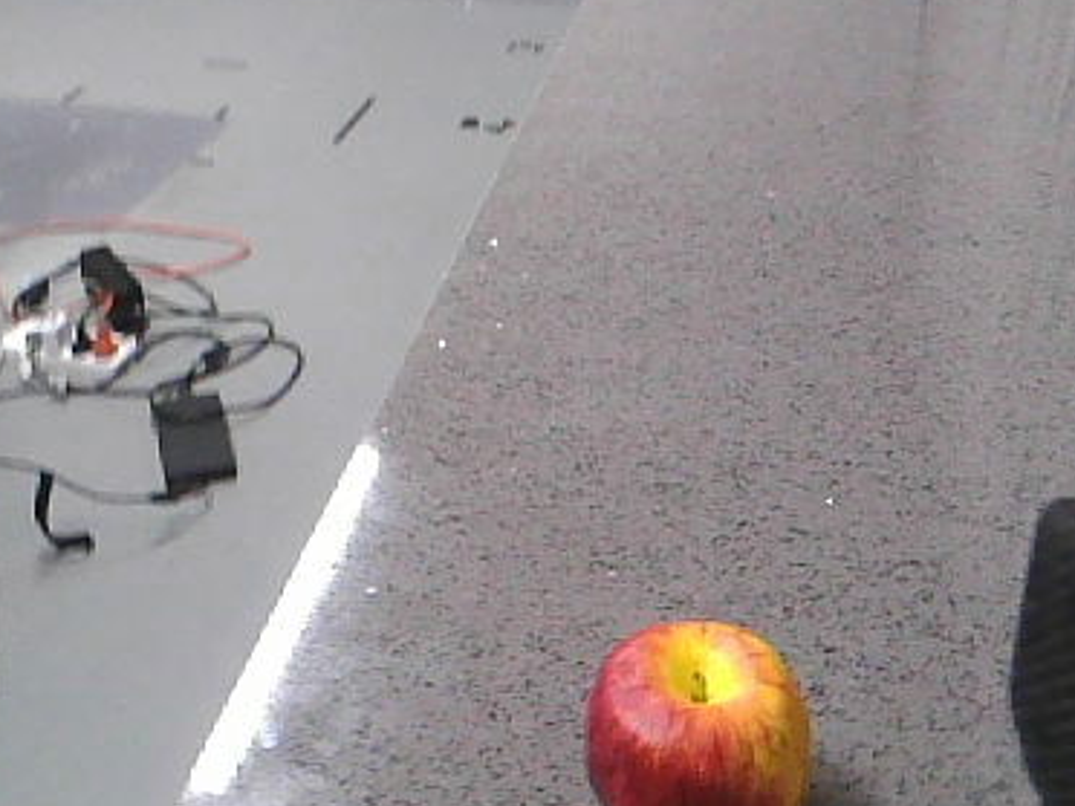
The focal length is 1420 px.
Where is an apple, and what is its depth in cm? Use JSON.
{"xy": [697, 741], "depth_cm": 42.8}
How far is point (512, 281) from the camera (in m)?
0.818
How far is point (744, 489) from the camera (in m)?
0.639
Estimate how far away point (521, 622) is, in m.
0.564
